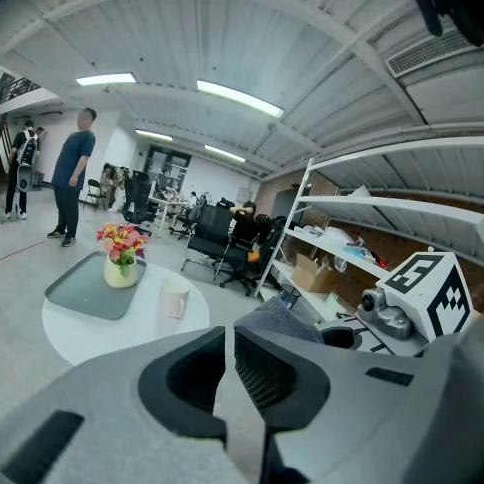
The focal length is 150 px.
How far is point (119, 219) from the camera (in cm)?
290.6
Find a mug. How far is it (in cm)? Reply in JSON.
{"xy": [173, 295], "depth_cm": 35.6}
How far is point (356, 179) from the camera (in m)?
1.222
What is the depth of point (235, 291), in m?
1.978
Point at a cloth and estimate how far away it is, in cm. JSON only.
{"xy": [271, 316], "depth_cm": 13.4}
